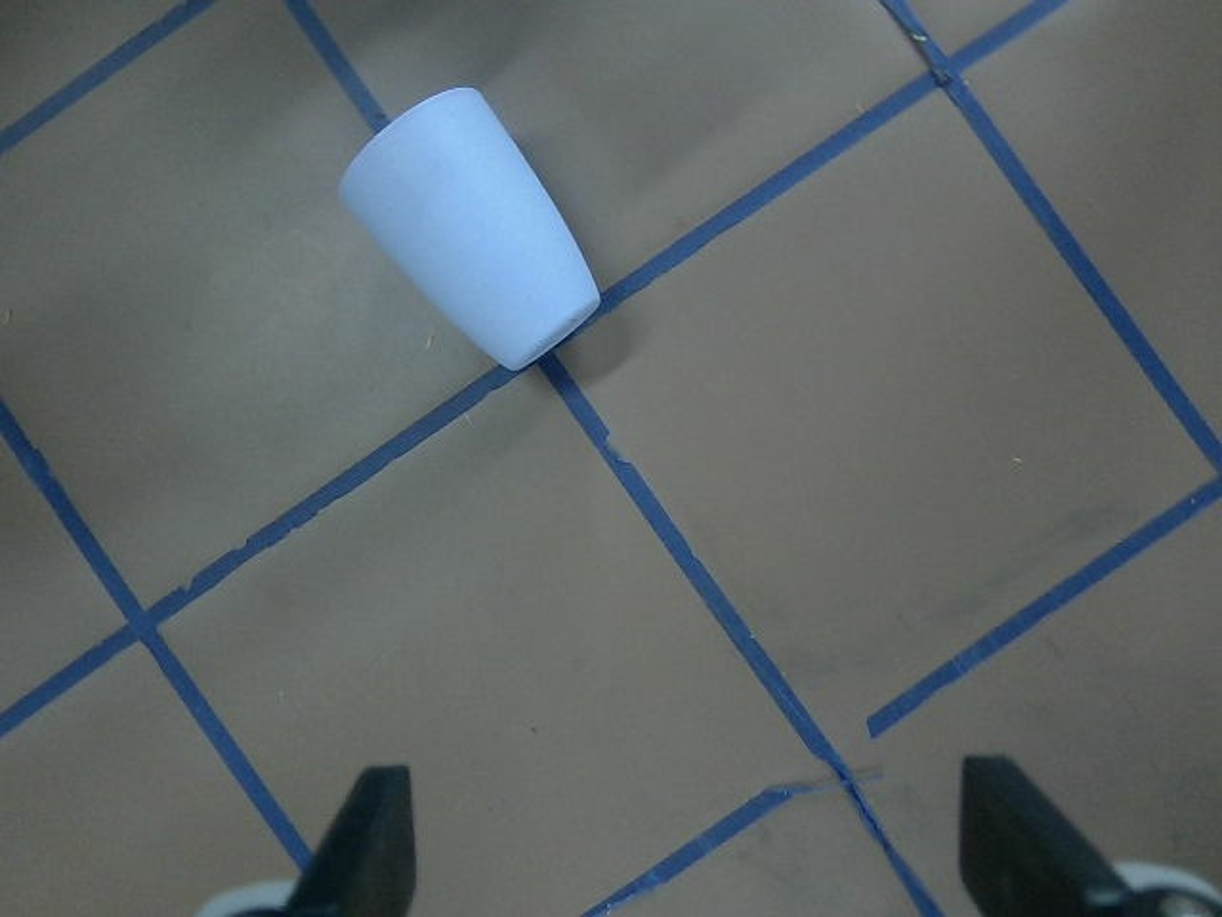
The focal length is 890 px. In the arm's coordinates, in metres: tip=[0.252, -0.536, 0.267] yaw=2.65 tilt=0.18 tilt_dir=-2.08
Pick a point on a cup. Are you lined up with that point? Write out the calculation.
Cup: pixel (443, 186)
Where the gripper would land: (645, 620)
Gap right in the image ≈ -0.081 m
Gap up in the image ≈ 0.187 m
Image right, in the arm's axes = (cos(yaw), sin(yaw)) = (cos(2.65), sin(2.65)) = (-0.882, 0.472)
Image up, in the arm's axes = (-sin(yaw), cos(yaw)) = (-0.472, -0.882)
Move = gap right × image right + gap up × image up = -0.081 × (-0.882, 0.472) + 0.187 × (-0.472, -0.882) = (-0.017, -0.203) m
New position = tip + move = (0.252, -0.536) + (-0.017, -0.203) = (0.235, -0.739) m
Length of the move = √((-0.017)² + (-0.203)²) = 0.204 m
Lined up (within 0.02 m)? 0.204 ≥ 0.02, so no
